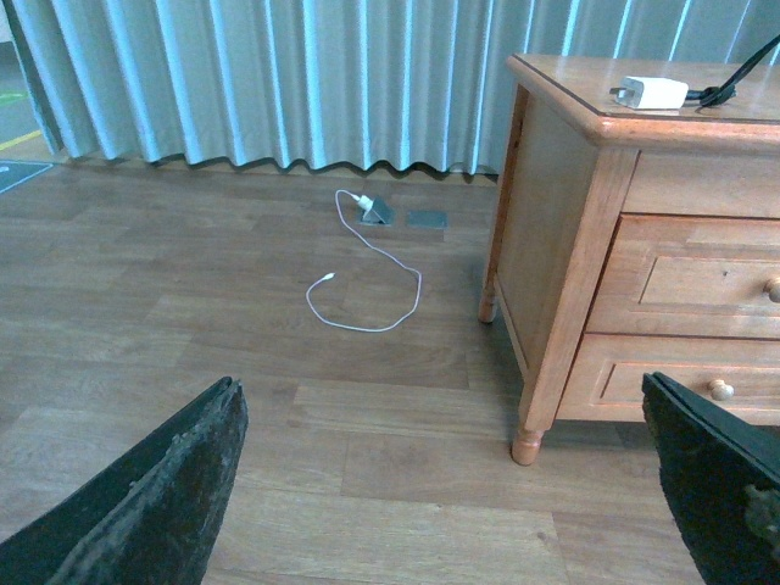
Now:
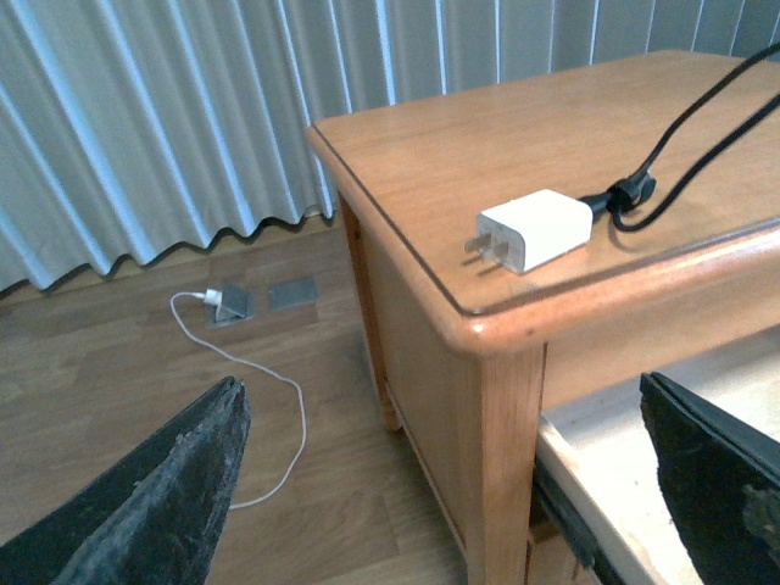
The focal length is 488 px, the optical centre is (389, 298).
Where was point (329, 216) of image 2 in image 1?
[472, 172]
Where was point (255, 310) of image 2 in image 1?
[394, 221]
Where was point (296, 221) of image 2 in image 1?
[443, 169]
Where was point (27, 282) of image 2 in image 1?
[227, 158]
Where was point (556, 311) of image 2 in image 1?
[649, 126]
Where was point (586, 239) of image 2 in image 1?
[680, 105]
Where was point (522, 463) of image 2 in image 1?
[598, 250]
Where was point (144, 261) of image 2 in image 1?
[315, 166]
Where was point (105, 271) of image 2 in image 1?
[284, 165]
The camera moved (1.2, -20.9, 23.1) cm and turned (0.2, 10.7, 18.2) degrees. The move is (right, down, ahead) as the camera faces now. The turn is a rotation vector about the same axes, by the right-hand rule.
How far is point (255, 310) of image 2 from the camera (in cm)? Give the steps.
In image 1: (394, 221)
Lens distortion: small
Corrected for the turn = (394, 221) rotated by (-0.2, -10.7, -18.2) degrees = (279, 238)
Disparity in y = 238 − 310 = -72 px
Pixels from centre = 238 − 298 = -60 px
Depth = (focal length × move down − pixels from centre × move ahead) ÷ disparity = (488 × (-20.9) − (-60) × 23.1) ÷ (-72) = (-10199.2 − (-1386)) ÷ (-72) = -8813.2 ÷ (-72) = 122.4 cm
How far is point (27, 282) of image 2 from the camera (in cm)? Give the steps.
In image 1: (227, 158)
Lens distortion: small
Corrected for the turn = (227, 158) rotated by (-0.2, -10.7, -18.2) degrees = (79, 225)
Disparity in y = 225 − 282 = -57 px
Pixels from centre = 225 − 298 = -73 px
Depth = (focal length × move down − pixels from centre × move ahead) ÷ disparity = (488 × (-20.9) − (-73) × 23.1) ÷ (-57) = (-10199.2 − (-1686.3)) ÷ (-57) = -8512.9 ÷ (-57) = 149.3 cm
